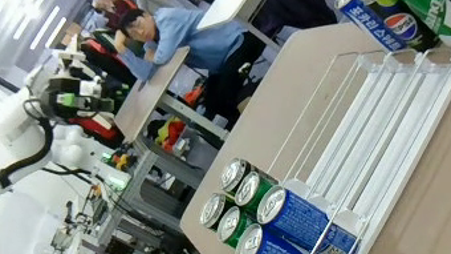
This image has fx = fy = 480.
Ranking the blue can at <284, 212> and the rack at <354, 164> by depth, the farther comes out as the rack.
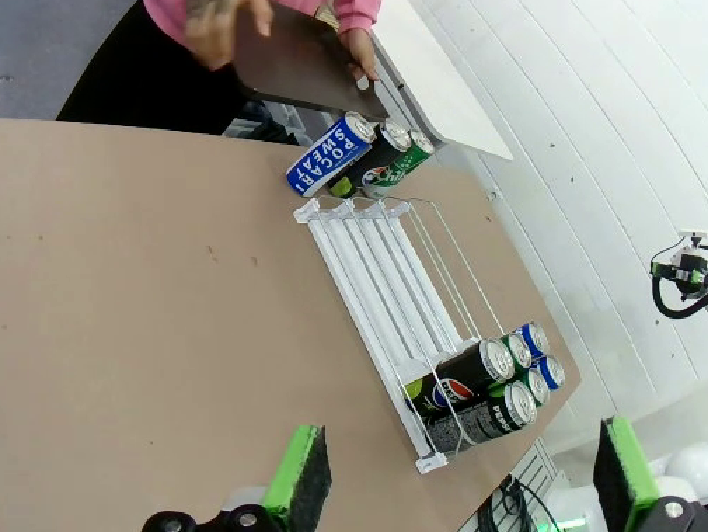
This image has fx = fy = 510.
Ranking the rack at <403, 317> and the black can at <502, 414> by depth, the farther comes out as the rack.
